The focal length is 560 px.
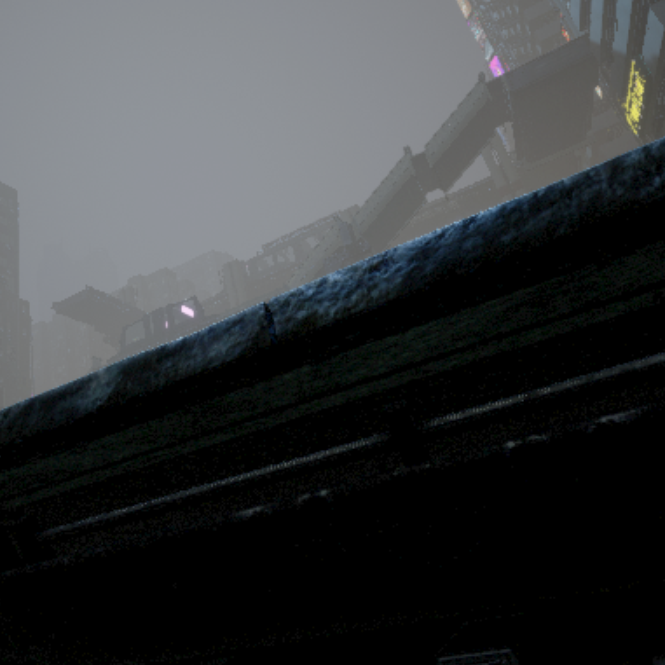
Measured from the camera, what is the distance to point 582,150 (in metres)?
60.9

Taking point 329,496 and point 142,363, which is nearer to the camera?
point 142,363

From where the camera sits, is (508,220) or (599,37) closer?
(508,220)

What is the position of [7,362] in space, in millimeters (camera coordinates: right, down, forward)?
(-36178, 3293, 58276)

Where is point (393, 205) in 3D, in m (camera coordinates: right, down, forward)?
(4.39, -9.66, 42.66)

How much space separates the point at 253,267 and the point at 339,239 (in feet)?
86.9

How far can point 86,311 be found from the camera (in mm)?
59671

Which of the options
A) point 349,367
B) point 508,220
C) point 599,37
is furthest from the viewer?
point 599,37

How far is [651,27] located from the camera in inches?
1119

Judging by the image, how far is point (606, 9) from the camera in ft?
109

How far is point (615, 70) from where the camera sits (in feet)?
116

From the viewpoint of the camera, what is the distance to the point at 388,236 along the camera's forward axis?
45039mm

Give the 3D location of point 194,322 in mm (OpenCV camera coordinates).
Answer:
(-11494, -906, 44994)

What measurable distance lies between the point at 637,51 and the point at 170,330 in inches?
1427

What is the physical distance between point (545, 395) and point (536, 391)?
29 millimetres

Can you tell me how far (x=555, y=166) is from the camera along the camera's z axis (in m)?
57.3

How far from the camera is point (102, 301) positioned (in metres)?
59.2

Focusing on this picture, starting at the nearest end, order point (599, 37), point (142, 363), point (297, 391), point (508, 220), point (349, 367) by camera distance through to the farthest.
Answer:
point (508, 220)
point (142, 363)
point (349, 367)
point (297, 391)
point (599, 37)

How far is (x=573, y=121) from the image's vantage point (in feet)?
151

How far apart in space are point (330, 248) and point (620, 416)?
41.4 metres

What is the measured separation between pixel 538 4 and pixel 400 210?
3233cm

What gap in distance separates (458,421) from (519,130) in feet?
162
